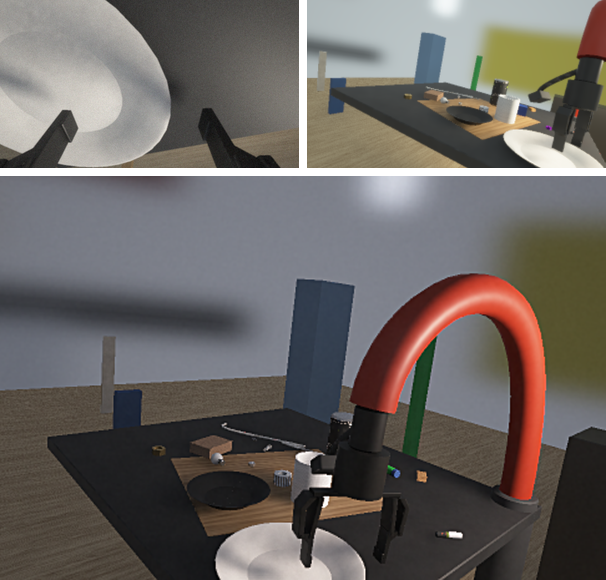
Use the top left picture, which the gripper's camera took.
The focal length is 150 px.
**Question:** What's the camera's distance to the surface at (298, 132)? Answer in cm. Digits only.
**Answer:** 141.3

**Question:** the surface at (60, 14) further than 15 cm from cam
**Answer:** no

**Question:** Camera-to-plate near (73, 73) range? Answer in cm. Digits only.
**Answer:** 12.4

